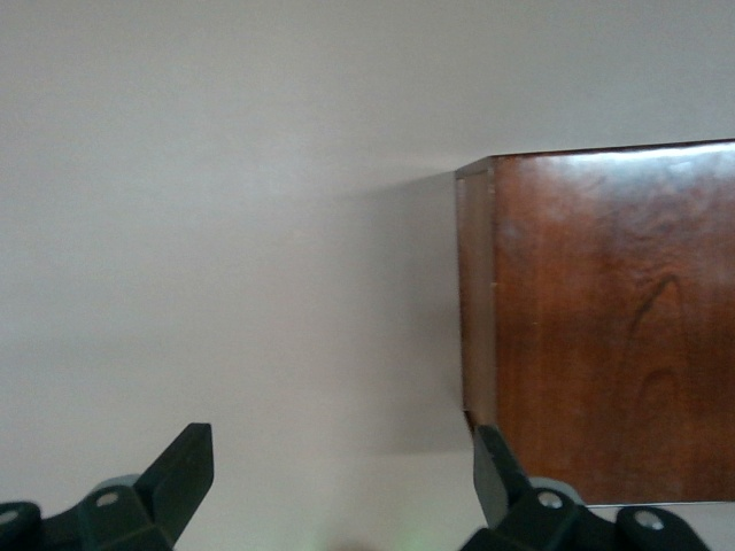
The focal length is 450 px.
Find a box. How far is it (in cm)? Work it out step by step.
Pixel: (608, 321)
Edges: (594, 151), (604, 503)
Apparent size = sqrt((604 - 594)^2 + (503 - 151)^2) = 352 px
Physical size ≈ 33.6 cm
Distance = focal length * physical size / apparent size = 450 * 33.6 / 352 = 43.0 cm
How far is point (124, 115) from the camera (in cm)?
59.2
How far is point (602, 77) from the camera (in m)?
0.563
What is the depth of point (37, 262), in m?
0.632
